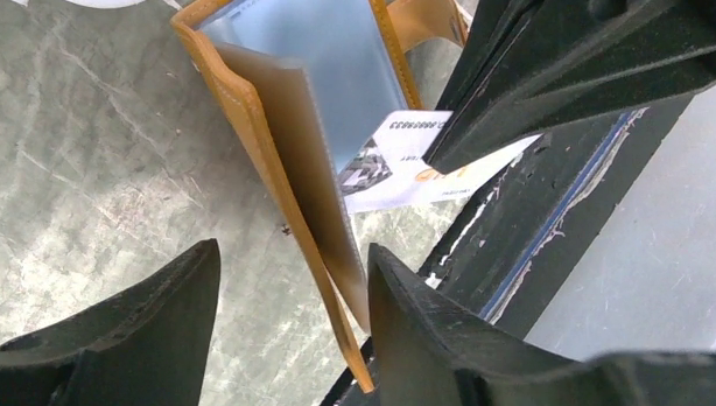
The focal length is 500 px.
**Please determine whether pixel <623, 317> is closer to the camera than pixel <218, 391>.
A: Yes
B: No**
B

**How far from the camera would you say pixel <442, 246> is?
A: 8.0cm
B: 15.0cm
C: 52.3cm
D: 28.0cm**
D

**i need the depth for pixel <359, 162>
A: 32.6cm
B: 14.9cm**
B

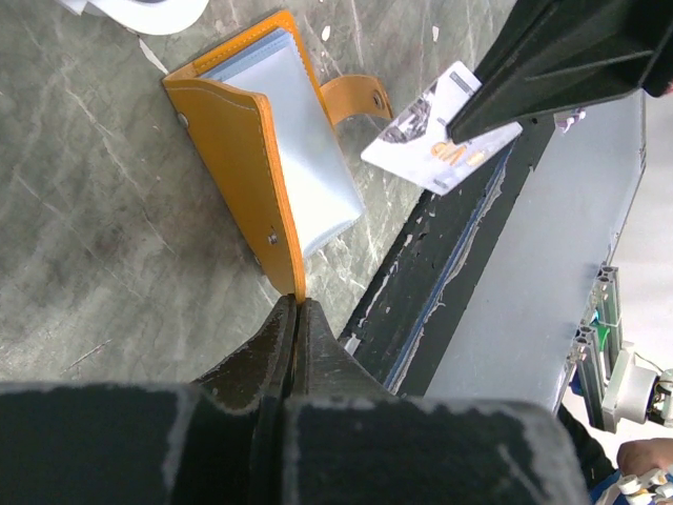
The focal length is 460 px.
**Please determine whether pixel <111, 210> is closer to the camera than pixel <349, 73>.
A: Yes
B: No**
A

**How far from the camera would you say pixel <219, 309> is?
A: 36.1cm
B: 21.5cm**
B

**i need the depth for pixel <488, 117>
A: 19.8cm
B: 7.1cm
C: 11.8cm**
A

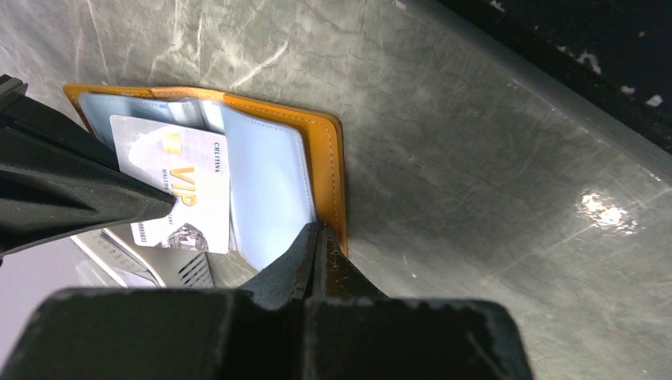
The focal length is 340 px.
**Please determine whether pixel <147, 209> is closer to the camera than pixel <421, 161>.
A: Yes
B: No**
B

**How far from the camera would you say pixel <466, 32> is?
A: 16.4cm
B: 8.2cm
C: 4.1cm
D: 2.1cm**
B

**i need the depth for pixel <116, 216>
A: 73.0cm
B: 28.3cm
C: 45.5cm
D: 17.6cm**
D

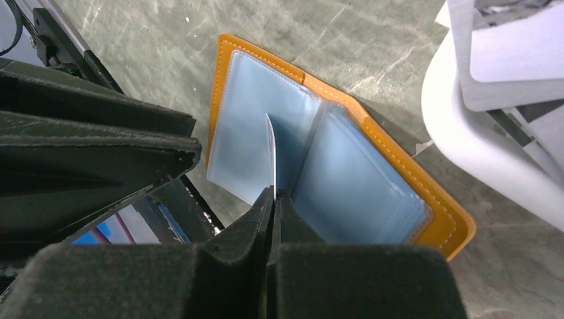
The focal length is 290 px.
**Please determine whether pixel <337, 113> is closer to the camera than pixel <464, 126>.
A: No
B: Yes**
A

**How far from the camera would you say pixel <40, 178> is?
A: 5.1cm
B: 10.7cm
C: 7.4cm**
B

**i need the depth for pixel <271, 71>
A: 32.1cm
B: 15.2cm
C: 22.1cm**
B

